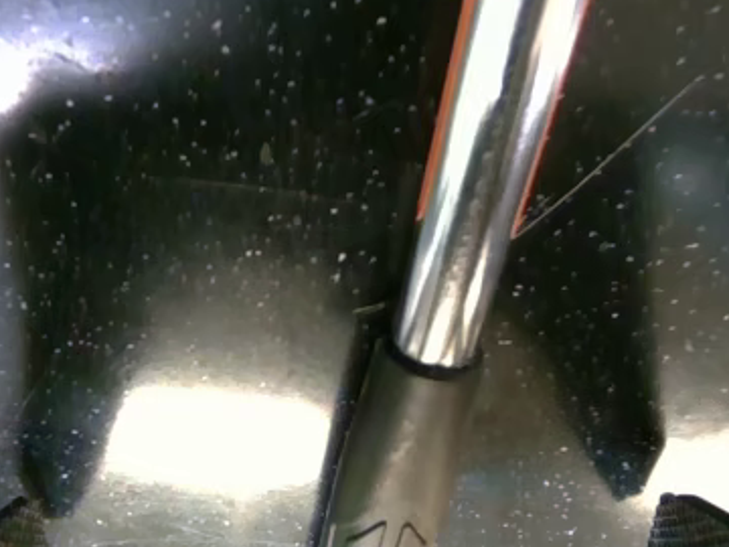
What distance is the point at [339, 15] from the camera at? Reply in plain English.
Around 6.8 centimetres.
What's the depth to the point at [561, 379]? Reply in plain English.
Roughly 9.0 centimetres from the viewpoint.
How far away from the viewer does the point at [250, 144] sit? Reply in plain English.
Roughly 7.4 centimetres.
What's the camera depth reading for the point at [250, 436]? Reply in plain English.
About 9.4 centimetres from the camera.
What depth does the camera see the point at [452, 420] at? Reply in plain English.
Maybe 8.5 centimetres.
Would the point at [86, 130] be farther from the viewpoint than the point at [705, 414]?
nope
